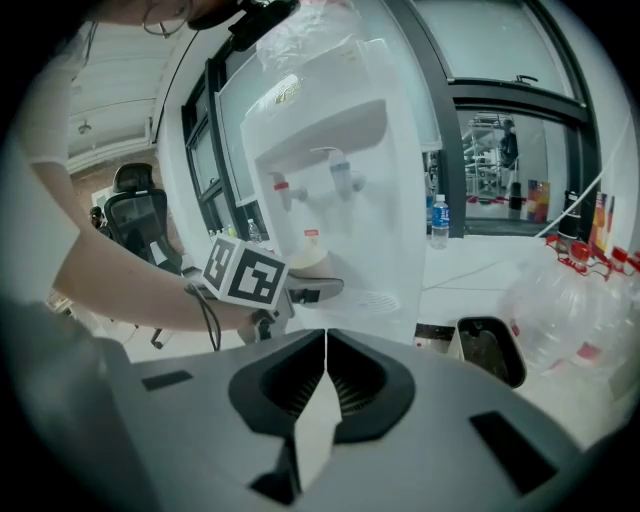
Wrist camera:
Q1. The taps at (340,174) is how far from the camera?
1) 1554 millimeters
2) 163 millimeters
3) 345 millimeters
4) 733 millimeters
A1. 2) 163 millimeters

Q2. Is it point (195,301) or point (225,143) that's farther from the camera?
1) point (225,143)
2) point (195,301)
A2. 1) point (225,143)

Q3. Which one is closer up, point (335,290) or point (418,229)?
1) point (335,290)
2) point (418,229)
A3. 2) point (418,229)

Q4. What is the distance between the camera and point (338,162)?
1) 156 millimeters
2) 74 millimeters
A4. 1) 156 millimeters

